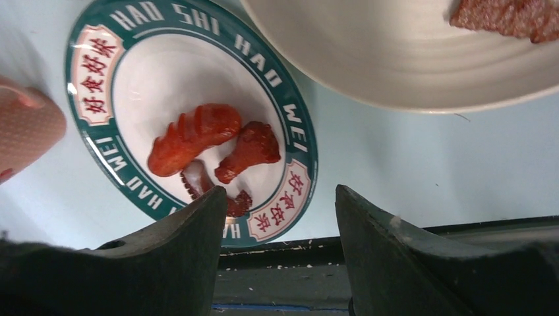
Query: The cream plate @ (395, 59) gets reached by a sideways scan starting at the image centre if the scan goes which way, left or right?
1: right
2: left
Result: 1
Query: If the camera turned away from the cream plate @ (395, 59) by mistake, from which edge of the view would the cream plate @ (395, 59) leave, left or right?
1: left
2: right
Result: 2
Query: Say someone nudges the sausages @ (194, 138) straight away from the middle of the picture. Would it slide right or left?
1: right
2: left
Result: 2
